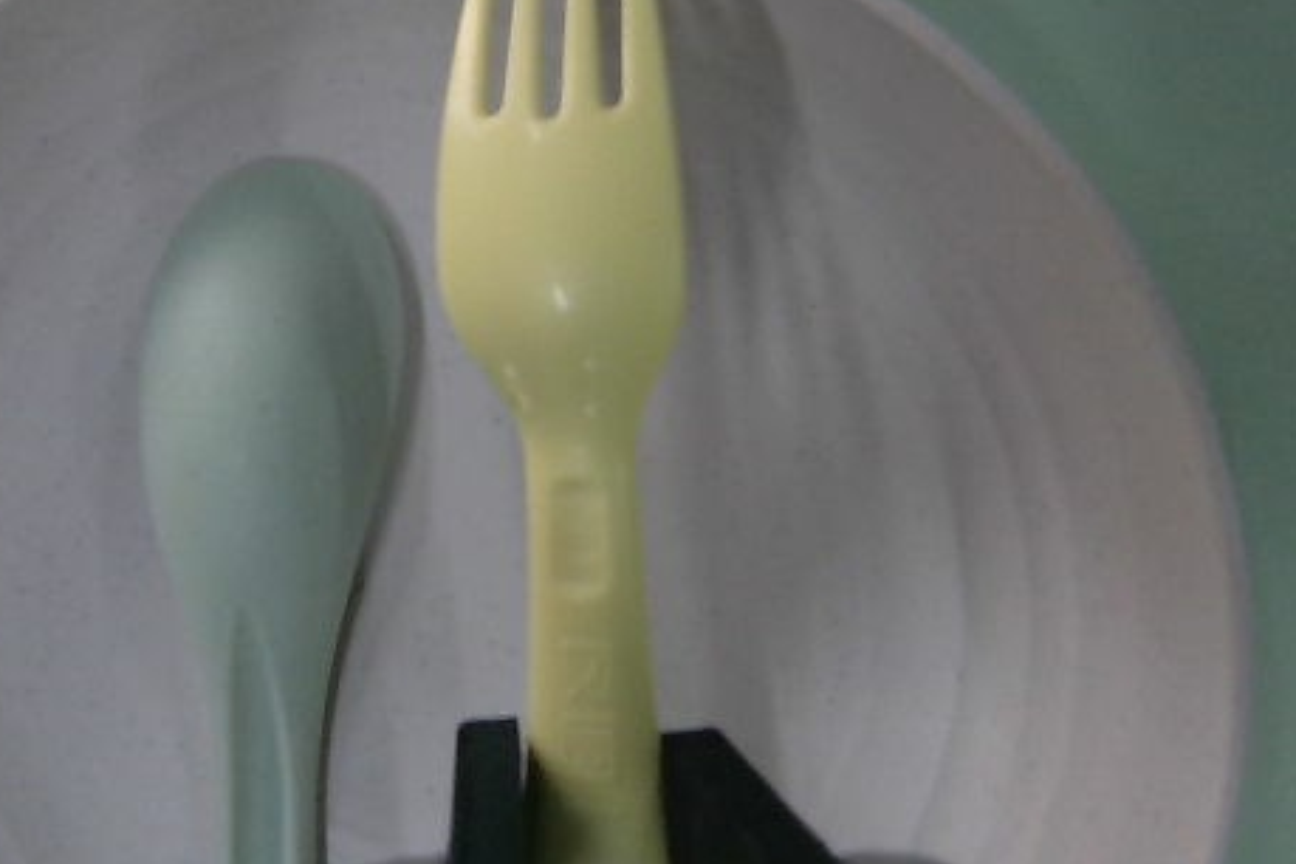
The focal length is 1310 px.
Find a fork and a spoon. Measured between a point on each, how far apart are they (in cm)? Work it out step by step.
Fork: pixel (560, 199), depth ≈ 15.5 cm
Spoon: pixel (278, 312), depth ≈ 17.0 cm
Difference in the image plane ≈ 3.8 cm
Depth difference = 17.0 - 15.5 = 1.5 cm
Total distance = sqrt(difference in the image plane^2 + depth difference^2) = sqrt(3.8^2 + 1.5^2) = 4.1 cm
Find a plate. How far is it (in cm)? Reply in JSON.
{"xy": [947, 588], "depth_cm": 17.8}
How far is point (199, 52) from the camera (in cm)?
17.3
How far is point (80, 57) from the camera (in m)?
0.169
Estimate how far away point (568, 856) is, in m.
0.142
